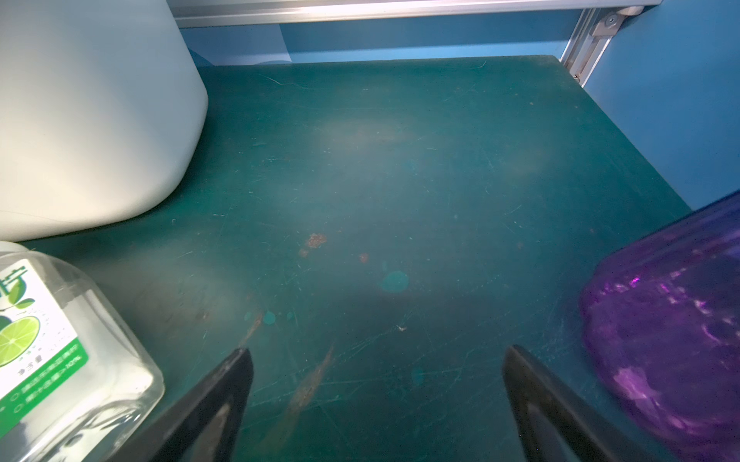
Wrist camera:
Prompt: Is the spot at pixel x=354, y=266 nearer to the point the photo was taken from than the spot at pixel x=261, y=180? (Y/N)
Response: Y

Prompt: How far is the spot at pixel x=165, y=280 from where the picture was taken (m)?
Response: 0.187

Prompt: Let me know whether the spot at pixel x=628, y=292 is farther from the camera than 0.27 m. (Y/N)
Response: N

